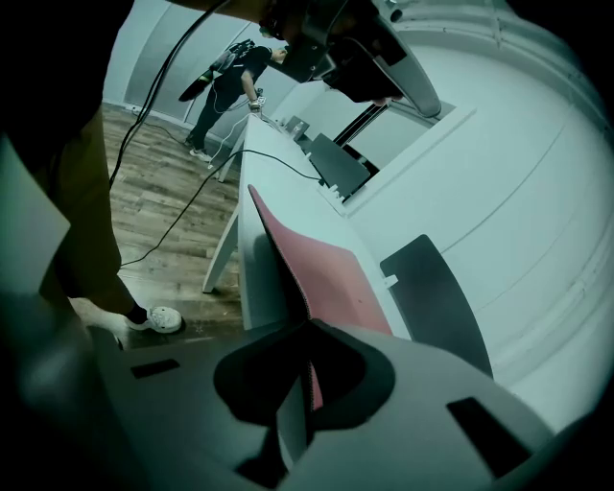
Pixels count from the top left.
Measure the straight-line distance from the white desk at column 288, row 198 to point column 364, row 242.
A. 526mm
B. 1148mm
A
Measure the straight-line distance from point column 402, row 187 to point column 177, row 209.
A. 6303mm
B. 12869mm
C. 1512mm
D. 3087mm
C
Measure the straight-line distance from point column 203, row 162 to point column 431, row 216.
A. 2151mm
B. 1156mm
A
